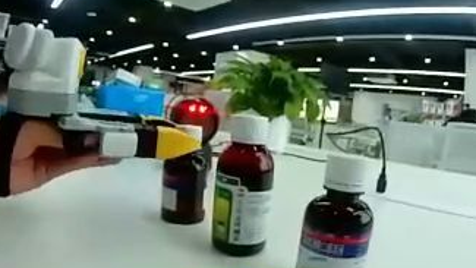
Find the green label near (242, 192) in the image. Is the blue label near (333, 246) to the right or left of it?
right
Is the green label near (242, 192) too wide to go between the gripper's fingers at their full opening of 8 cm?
no
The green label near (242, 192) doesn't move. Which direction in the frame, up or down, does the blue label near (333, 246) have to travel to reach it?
up
